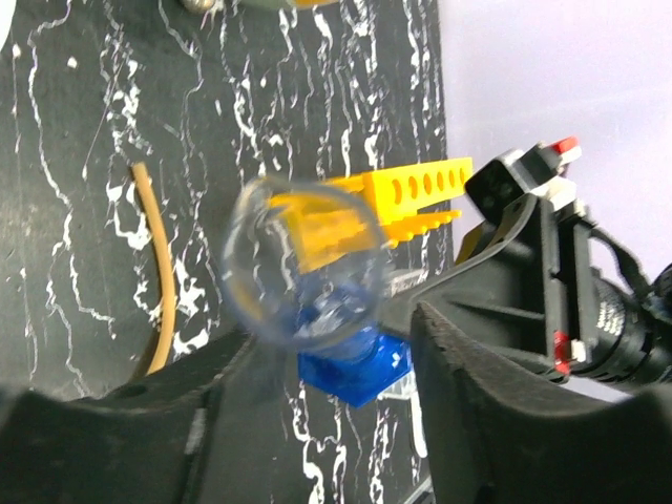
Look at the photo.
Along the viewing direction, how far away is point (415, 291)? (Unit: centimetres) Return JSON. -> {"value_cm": 20.4}
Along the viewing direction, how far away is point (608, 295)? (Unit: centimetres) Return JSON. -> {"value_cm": 23.9}
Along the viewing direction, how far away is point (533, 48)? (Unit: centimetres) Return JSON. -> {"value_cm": 66.0}
